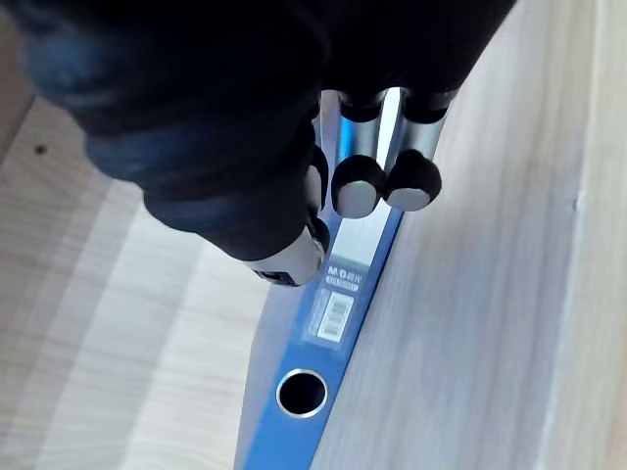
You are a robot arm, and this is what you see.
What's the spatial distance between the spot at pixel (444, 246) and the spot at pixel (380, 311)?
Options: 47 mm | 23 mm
47 mm
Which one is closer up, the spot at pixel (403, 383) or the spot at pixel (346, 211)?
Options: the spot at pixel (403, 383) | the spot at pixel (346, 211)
the spot at pixel (346, 211)
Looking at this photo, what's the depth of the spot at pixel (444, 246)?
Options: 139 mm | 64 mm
139 mm
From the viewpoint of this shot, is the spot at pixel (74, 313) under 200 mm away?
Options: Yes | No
No
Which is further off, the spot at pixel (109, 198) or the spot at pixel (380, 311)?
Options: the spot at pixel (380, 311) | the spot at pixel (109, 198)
the spot at pixel (109, 198)
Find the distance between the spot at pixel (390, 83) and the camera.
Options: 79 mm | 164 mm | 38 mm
79 mm
